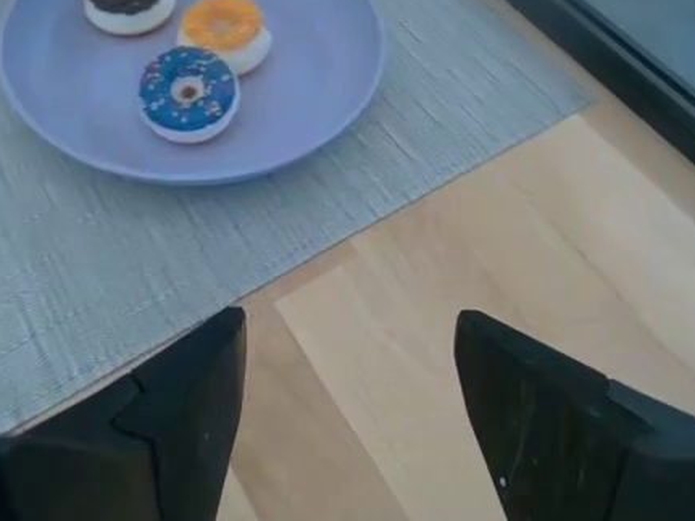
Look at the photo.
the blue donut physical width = 47mm
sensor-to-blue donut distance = 258mm
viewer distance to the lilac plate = 280mm
